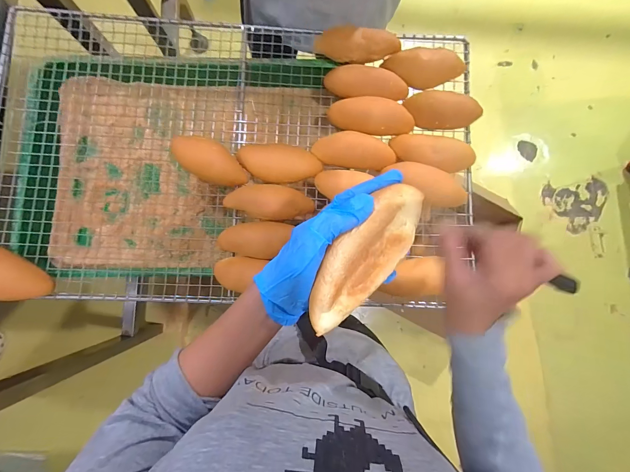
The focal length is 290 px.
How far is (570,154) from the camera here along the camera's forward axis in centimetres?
163.1

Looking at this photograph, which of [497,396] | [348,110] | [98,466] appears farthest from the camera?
[348,110]

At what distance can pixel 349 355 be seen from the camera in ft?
1.296

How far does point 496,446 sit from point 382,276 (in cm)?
20.7

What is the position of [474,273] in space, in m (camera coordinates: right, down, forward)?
(0.136, 0.032, 0.249)

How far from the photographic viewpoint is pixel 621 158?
1575 millimetres

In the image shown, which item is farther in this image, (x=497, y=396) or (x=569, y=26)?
(x=569, y=26)

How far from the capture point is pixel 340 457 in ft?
0.675

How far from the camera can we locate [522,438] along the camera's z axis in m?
0.288

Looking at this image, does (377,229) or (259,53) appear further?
(259,53)

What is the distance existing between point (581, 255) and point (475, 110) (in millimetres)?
1433

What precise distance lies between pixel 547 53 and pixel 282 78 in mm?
1691

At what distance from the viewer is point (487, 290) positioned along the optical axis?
24.2 cm

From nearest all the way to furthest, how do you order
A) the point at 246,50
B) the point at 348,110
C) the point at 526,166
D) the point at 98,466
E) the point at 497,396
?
the point at 98,466, the point at 497,396, the point at 348,110, the point at 246,50, the point at 526,166

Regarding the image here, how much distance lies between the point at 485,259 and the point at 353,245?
0.110 meters

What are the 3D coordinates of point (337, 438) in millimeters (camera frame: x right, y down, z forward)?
(17, 153, 221)

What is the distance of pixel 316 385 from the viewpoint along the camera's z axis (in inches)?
11.36

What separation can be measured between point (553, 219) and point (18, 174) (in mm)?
1946

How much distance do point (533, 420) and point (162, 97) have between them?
6.278 feet

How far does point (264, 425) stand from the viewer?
0.215 m

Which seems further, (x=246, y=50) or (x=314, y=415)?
(x=246, y=50)

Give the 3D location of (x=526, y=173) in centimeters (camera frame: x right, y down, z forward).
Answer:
(105.9, -31.3, 146.9)

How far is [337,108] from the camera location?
51.8cm
